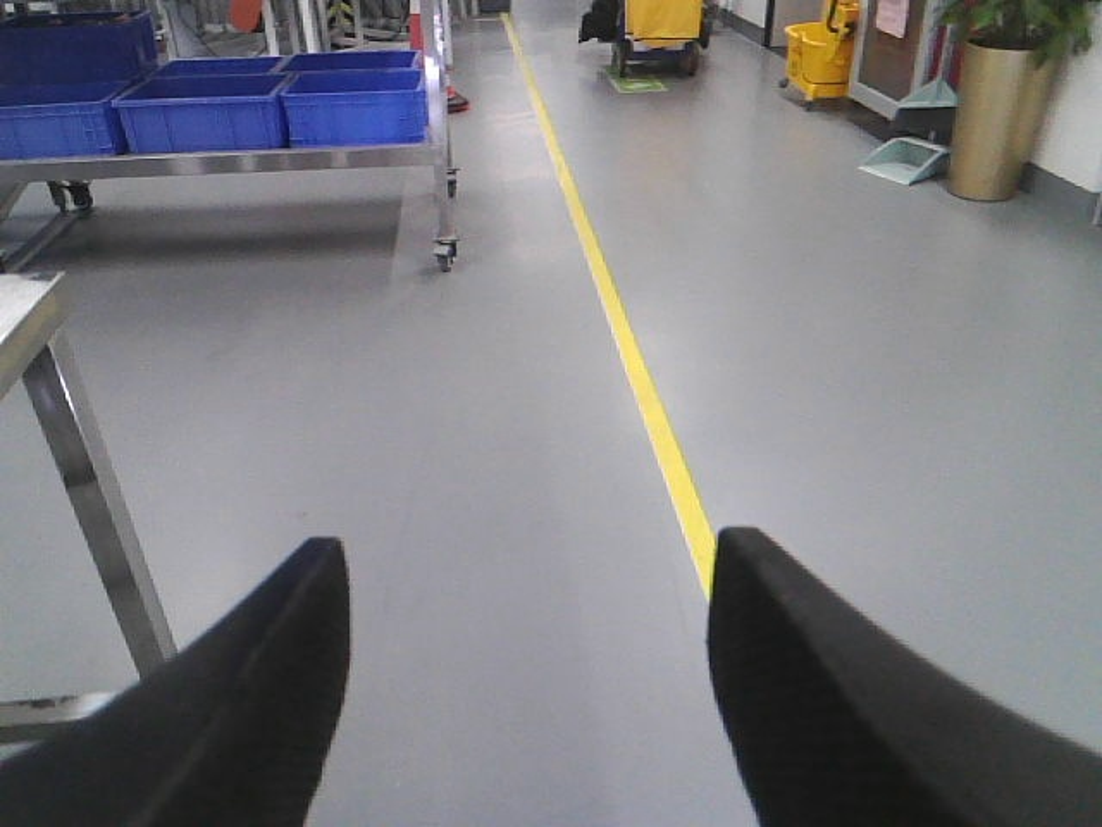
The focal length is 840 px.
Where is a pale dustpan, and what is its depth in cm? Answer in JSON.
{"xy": [904, 161], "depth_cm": 358.1}
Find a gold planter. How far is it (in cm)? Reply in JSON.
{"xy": [996, 114], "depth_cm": 306.6}
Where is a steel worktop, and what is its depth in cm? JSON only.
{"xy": [30, 309], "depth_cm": 83.1}
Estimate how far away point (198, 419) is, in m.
2.070
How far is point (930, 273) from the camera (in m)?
2.669
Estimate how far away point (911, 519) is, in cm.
162.6
